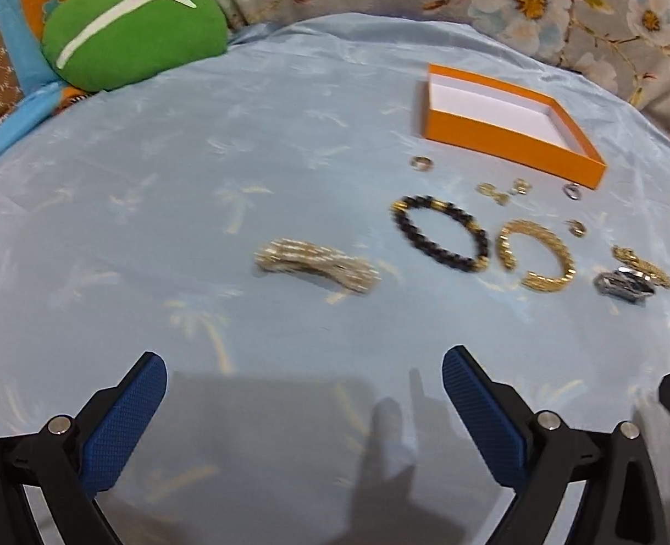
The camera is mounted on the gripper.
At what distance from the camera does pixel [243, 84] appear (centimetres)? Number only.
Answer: 38.8
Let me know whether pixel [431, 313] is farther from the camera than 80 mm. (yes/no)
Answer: yes
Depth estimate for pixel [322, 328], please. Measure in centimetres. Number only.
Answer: 16.1
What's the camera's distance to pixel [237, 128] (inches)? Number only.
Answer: 11.6
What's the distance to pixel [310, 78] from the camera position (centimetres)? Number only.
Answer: 41.0
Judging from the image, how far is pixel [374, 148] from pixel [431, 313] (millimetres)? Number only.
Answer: 171
